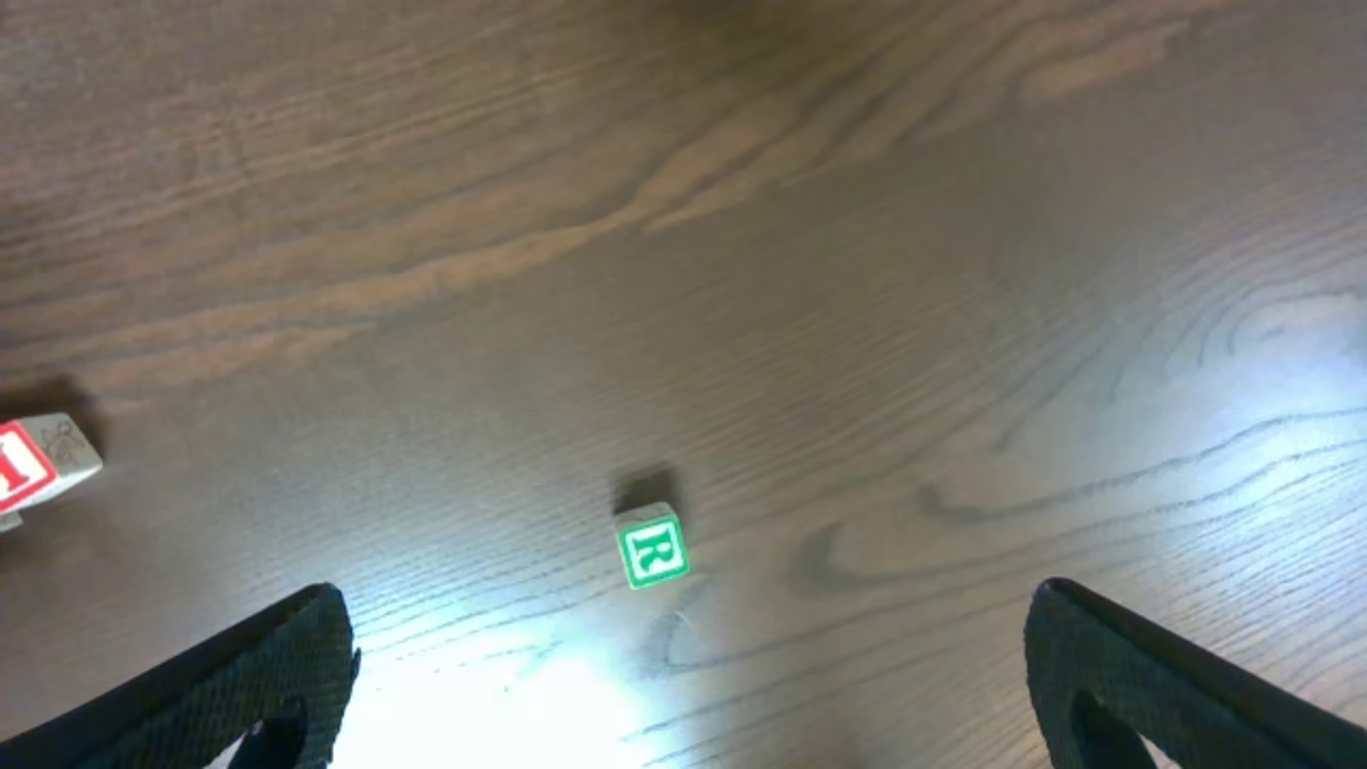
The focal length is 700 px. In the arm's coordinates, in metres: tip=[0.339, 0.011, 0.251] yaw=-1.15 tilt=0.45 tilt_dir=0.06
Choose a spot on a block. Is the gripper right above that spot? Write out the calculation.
Block: at (50, 460)
Spot straight below the gripper: (592, 445)
Error right in the image ≈ -0.227 m
Error up in the image ≈ 0.000 m
Image right, in the arm's axes = (cos(yaw), sin(yaw)) = (cos(-1.15), sin(-1.15)) = (0.408, -0.913)
Image up, in the arm's axes = (-sin(yaw), cos(yaw)) = (0.913, 0.408)
Move = error right · image right + error up · image up = -0.227 · (0.408, -0.913) + 0.000 · (0.913, 0.408) = (-0.093, 0.207) m
Target = tip + move = (0.339, 0.011) + (-0.093, 0.207) = (0.246, 0.218) m
Distance to move = √((-0.093)² + 0.207²) = 0.227 m
Lined up (within 0.02 m)? 0.227 ≥ 0.02, so no
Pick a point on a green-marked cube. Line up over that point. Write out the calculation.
Green-marked cube: at (652, 537)
Spot straight below the gripper: (592, 445)
Error right in the image ≈ 0.026 m
Error up in the image ≈ -0.041 m
Image right, in the arm's axes = (cos(yaw), sin(yaw)) = (cos(-1.15), sin(-1.15)) = (0.408, -0.913)
Image up, in the arm's axes = (-sin(yaw), cos(yaw)) = (0.913, 0.408)
Move = error right · image right + error up · image up = 0.026 · (0.408, -0.913) + (-0.041) · (0.913, 0.408) = (-0.027, -0.040) m
Target = tip + move = (0.339, 0.011) + (-0.027, -0.040) = (0.312, -0.029) m
Distance to move = √((-0.027)² + (-0.040)²) = 0.048 m
Lined up already (within 0.02 m)? 0.048 ≥ 0.02, so no
